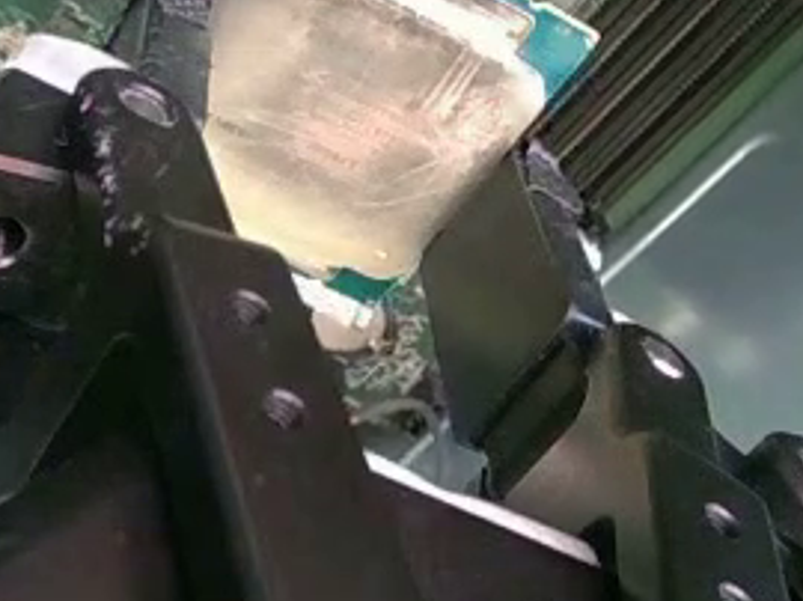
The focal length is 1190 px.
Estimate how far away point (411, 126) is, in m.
0.147
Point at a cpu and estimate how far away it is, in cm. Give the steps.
Position in the image: (364, 105)
Opposite edges: (208, 15), (484, 169)
Size in the image = sqrt((484 - 208)**2 + (169 - 15)**2) = 316 px
True size ~ 4.0 cm
Distance = focal length * true size / size in the image = 1190 * 4.0 / 316 = 15.1 cm
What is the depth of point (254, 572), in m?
0.065
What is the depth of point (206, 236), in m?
0.093
